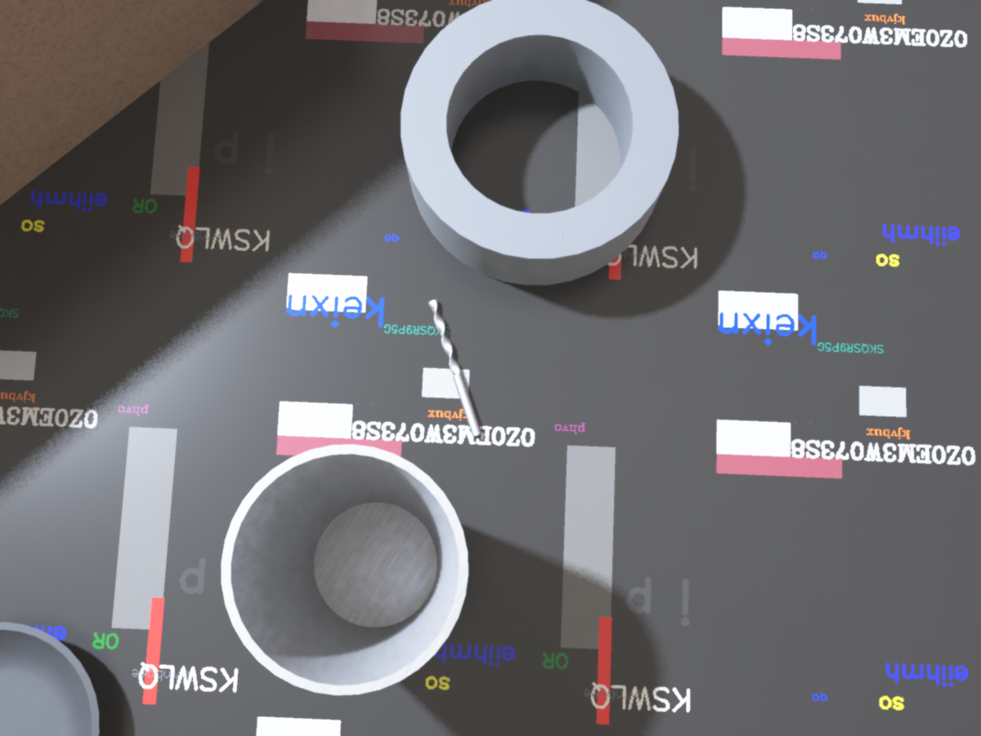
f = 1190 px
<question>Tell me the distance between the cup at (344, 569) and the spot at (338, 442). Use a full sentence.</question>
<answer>The Euclidean distance from the cup at (344, 569) to the spot at (338, 442) measures 0.054 meters.</answer>
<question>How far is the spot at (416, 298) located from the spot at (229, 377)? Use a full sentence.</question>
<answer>A straight line from the spot at (416, 298) to the spot at (229, 377) would be 0.088 meters long.</answer>
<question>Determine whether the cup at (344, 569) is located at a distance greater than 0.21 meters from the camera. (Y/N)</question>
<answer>Y</answer>
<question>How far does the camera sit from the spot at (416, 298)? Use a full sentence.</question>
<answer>The spot at (416, 298) is at a depth of 0.520 meters.</answer>
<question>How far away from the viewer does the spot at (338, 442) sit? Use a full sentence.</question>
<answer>The range from the camera to the spot at (338, 442) is 0.511 meters.</answer>
